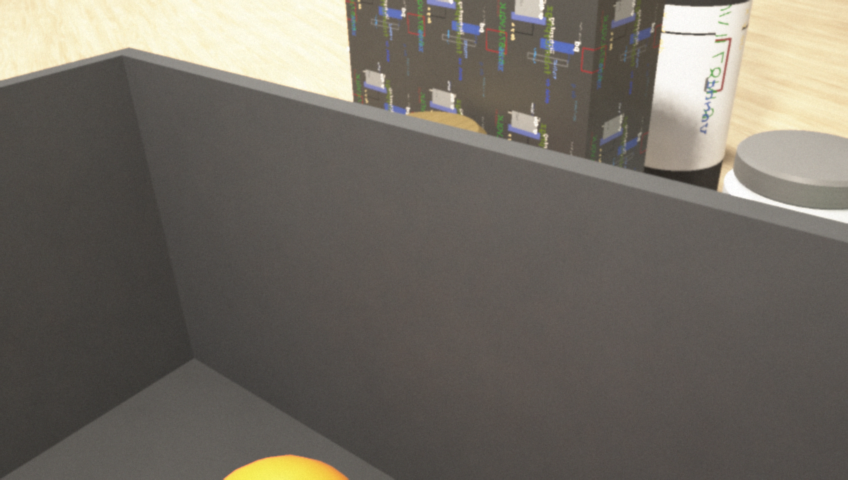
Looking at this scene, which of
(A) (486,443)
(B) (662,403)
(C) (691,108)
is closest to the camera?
(B) (662,403)

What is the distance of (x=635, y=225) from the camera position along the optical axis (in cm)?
19.3

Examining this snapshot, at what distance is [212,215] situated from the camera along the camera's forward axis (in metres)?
0.325

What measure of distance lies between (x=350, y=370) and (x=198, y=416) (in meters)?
0.101

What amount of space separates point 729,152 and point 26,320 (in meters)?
0.545

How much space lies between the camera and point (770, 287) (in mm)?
176

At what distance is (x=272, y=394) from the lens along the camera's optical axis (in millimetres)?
360

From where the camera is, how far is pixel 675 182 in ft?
0.623

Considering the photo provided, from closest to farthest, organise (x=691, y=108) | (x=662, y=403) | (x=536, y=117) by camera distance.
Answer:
(x=662, y=403) → (x=536, y=117) → (x=691, y=108)

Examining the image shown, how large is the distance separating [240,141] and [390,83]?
0.117m

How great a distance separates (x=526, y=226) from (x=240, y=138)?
13.0cm

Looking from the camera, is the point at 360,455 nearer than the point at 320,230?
No

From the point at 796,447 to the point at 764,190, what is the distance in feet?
0.618

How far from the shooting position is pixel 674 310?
196mm

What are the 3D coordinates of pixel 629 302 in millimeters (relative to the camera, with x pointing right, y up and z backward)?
(58, -17, -204)

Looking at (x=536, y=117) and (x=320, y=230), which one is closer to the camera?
(x=320, y=230)

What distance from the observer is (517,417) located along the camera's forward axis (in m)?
0.253

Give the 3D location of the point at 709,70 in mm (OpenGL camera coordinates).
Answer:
(183, 109, -468)

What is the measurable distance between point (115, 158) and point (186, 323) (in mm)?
101

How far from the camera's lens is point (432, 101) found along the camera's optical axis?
36.4cm

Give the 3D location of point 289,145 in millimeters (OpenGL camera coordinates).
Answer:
(-50, 35, -270)

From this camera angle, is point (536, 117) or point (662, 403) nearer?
point (662, 403)

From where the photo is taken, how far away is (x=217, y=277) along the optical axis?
1.133 feet
